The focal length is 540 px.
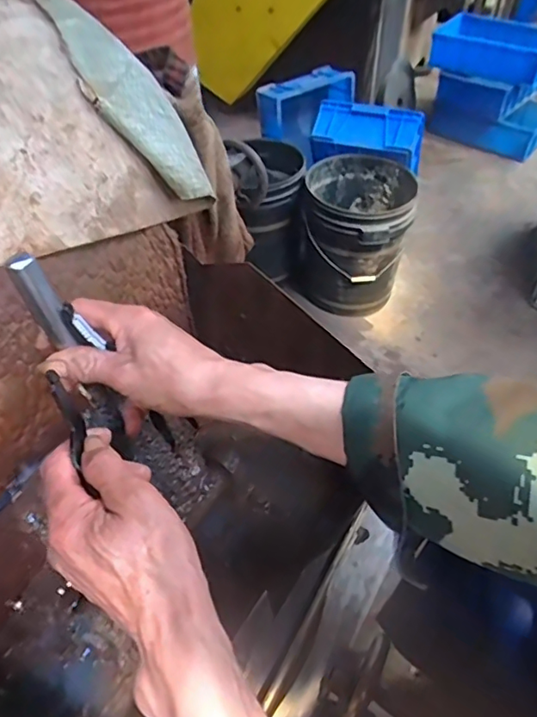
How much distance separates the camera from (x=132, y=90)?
1.719 feet

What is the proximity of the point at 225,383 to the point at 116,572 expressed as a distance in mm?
131

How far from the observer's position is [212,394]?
35.8 centimetres

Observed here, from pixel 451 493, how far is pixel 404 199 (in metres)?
1.79

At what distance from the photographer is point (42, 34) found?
48.8cm

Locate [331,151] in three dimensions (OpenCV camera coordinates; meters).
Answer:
(0.226, -0.740, 1.942)

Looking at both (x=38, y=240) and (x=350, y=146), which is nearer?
(x=38, y=240)

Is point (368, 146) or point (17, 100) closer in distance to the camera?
point (17, 100)

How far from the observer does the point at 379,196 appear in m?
1.95

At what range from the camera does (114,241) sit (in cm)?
50.8

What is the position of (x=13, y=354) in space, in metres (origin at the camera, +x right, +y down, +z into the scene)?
(-0.204, -0.003, 0.434)

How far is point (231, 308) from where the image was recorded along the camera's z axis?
0.60 m

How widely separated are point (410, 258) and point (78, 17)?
1835mm

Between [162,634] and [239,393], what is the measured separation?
5.78 inches

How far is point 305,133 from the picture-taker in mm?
2317

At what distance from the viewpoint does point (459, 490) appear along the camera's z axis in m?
0.31

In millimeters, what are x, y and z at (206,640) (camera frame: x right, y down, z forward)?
(-31, 141, 271)

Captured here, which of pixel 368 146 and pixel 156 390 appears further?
pixel 368 146

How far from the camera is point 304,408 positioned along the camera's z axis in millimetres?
353

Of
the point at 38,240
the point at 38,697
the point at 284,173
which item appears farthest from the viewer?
the point at 284,173

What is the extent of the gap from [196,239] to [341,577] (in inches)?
17.33

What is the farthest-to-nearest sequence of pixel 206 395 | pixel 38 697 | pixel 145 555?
1. pixel 38 697
2. pixel 206 395
3. pixel 145 555

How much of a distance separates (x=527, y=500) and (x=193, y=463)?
14.28 inches
